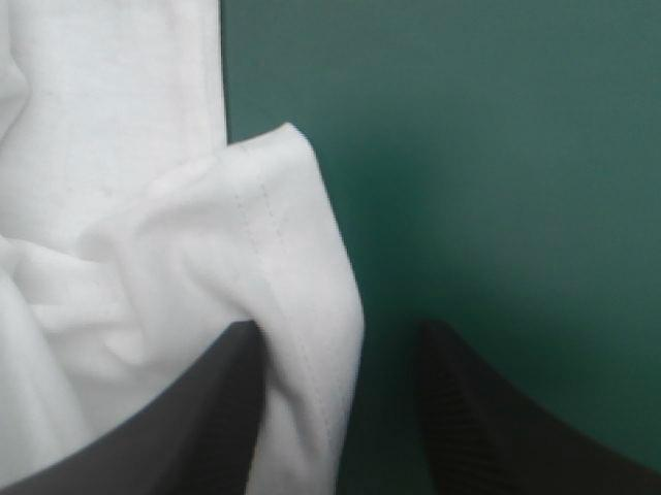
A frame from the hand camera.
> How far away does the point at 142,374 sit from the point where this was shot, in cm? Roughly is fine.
13 cm
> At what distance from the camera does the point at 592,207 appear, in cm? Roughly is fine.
12 cm
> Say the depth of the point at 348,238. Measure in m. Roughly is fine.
0.13 m
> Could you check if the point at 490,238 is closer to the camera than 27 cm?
yes
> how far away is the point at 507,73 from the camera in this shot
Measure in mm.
122 mm
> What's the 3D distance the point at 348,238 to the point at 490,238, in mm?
35 mm
